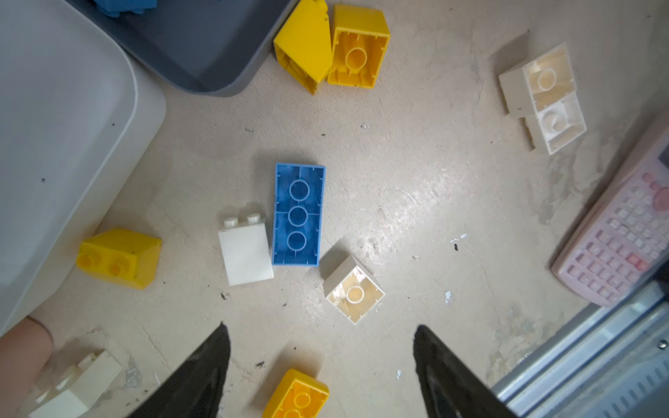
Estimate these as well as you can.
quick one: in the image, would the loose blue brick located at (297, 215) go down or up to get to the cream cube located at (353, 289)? Down
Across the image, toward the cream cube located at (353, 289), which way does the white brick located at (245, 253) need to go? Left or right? Right
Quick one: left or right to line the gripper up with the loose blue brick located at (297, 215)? Left
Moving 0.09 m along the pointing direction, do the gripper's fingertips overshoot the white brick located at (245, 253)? Yes
